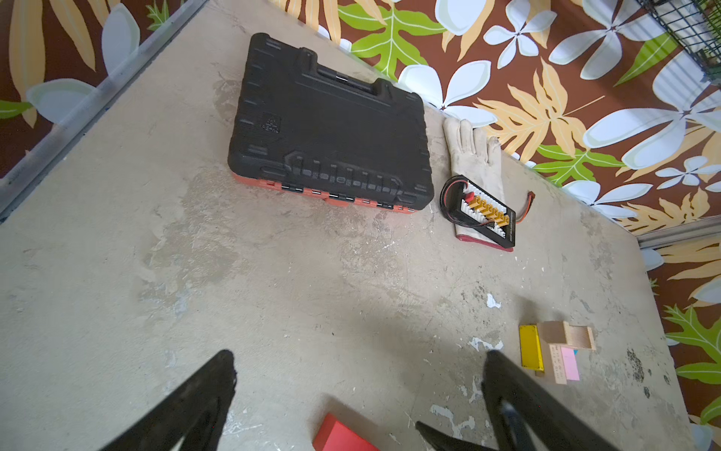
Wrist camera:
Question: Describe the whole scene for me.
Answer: A scuffed, grey-beige surface holds a closed black case with an orange-red lower edge, a light work glove with a wired connector board on it, and a few small colored blocks. Behind it is a brown covering printed with white flowers and green and tan leaves. Dark gripper fingers reach in from the bottom of the view.

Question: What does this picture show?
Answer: It shows a robot gripper's view of a worn, pale surface with several items on it, in front of a floral-patterned covering.

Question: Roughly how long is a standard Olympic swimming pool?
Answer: 50 metres

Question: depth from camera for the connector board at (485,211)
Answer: 16.7 inches.

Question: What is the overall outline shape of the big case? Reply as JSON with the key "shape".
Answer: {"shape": "rectangular"}

